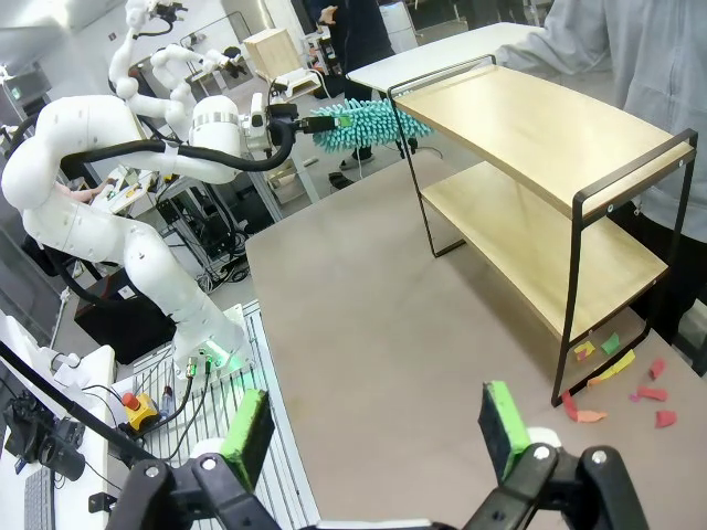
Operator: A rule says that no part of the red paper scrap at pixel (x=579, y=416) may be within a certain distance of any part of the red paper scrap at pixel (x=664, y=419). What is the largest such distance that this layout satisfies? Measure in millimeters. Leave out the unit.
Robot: 79
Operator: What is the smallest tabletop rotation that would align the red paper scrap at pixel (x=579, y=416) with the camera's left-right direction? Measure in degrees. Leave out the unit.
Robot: 45
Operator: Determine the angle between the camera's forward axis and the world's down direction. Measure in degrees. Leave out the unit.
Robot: 50
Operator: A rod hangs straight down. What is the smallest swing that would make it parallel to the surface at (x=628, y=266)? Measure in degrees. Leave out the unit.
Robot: 90
